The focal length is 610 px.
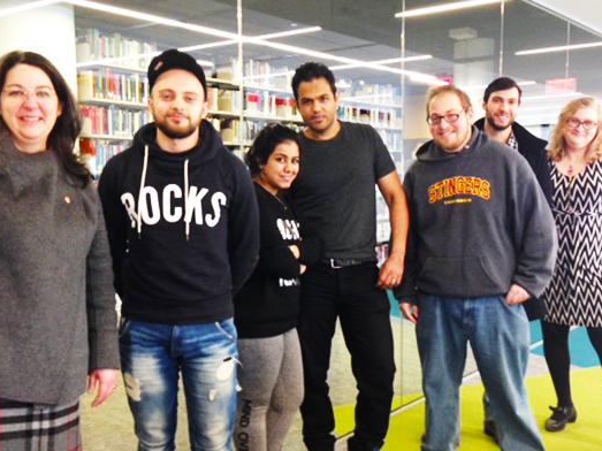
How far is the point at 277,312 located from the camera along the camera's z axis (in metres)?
2.12

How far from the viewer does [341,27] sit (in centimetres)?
386

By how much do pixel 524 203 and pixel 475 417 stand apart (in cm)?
158

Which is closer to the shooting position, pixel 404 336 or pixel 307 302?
pixel 307 302

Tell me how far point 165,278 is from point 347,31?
8.56 ft

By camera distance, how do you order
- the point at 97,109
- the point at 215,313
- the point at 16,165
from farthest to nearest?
the point at 97,109 → the point at 215,313 → the point at 16,165

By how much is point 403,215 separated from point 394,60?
5.29ft

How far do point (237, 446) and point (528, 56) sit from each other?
452 centimetres

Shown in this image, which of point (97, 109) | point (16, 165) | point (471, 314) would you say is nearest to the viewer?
point (16, 165)

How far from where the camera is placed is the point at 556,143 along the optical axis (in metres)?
3.03

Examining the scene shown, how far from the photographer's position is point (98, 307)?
165 centimetres

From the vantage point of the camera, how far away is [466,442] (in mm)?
3095

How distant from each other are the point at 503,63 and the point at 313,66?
9.88 ft

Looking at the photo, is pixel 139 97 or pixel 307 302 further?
pixel 139 97

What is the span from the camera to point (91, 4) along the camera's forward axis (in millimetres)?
3379

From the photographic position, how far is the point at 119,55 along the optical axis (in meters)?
3.47

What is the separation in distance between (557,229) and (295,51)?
176 centimetres

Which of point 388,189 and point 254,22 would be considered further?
point 254,22

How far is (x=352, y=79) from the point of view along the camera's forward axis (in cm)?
377

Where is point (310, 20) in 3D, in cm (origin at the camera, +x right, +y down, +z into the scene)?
(6, -125, 373)

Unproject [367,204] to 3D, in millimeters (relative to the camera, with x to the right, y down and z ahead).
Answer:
(276, -88, 2543)

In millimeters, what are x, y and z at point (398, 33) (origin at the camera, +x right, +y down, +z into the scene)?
(605, -1186, 3802)

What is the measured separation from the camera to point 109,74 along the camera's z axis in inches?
138
